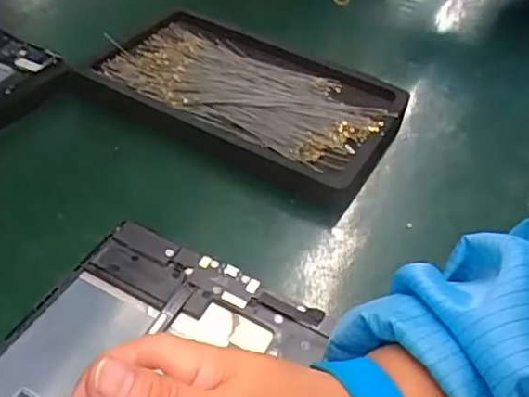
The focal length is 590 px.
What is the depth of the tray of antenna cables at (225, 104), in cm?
50.7
